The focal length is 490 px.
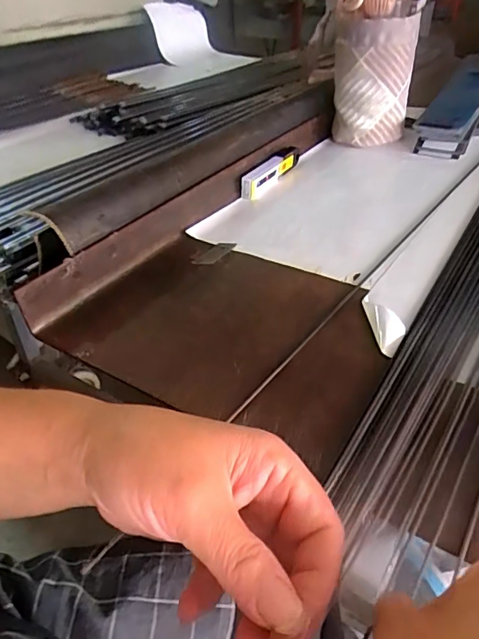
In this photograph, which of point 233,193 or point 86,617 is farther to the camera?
point 233,193

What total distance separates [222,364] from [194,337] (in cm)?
3.7

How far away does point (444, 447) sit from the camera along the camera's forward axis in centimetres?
29.2

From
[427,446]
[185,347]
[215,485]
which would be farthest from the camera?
[185,347]

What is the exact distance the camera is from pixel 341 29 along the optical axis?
0.647m

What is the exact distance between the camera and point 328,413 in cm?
31.9

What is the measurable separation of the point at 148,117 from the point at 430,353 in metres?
0.610

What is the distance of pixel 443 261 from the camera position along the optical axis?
1.437ft

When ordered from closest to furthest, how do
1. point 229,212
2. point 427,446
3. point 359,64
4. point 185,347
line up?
1. point 427,446
2. point 185,347
3. point 229,212
4. point 359,64

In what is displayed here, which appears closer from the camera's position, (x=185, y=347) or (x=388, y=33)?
(x=185, y=347)

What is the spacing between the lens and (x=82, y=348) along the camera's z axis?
365 mm

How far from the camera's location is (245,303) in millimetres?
408

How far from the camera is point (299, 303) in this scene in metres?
0.402

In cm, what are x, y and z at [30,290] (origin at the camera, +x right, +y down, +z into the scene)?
(-15.6, -2.2, 36.8)

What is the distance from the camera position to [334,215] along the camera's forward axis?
51.6 cm

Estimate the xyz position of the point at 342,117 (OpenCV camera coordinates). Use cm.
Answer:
(13.5, -26.4, 64.5)

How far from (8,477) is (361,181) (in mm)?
490

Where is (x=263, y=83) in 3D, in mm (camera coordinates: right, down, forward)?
(42, -403, 842)

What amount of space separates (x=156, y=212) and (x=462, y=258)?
28.3cm

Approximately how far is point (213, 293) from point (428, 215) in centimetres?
24.8

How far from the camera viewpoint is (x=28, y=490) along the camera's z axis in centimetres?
23.9

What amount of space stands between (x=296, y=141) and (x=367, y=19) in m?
0.157
